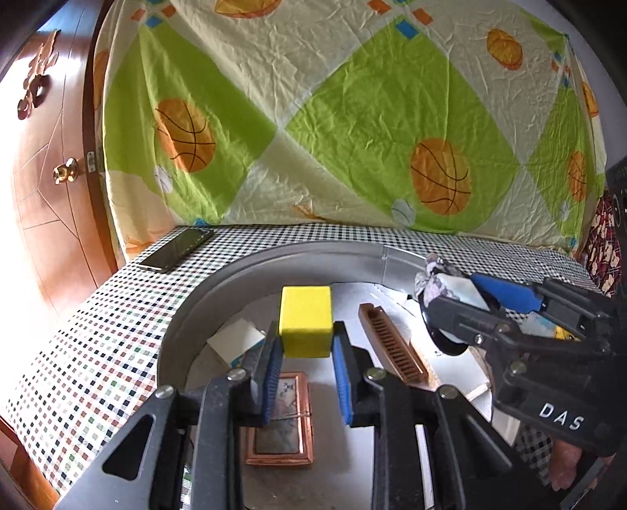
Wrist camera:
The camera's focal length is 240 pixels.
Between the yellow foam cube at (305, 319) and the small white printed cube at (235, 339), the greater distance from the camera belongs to the small white printed cube.
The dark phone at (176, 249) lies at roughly 38.4 centimeters from the camera.
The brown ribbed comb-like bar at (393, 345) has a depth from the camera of 19.5 centimeters.
